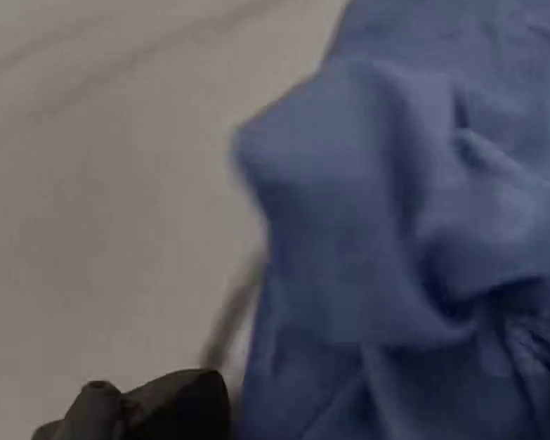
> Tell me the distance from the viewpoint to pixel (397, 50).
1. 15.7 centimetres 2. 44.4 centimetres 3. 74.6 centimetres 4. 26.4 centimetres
1
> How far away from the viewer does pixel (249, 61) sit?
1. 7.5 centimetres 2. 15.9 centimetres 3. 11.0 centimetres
2
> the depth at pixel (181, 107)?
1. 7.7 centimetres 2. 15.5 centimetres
2
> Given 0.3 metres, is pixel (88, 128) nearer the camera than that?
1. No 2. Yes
2
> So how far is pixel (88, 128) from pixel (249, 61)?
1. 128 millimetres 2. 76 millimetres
2
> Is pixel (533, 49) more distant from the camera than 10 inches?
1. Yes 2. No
2
